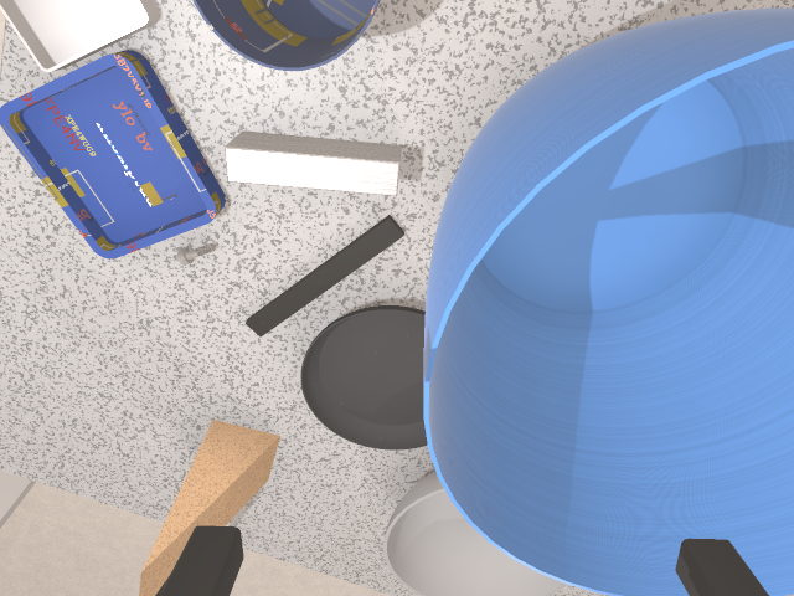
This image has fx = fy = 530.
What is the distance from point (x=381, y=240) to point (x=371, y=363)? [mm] 109 mm
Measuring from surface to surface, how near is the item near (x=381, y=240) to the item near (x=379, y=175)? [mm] 27 mm
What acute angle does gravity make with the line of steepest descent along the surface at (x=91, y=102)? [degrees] 90 degrees
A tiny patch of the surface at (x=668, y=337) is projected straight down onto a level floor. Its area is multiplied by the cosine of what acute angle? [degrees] 75 degrees
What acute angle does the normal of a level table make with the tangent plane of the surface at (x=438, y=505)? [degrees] 81 degrees
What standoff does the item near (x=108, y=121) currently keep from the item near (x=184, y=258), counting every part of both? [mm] 14 mm
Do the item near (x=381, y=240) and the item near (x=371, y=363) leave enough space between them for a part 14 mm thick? yep
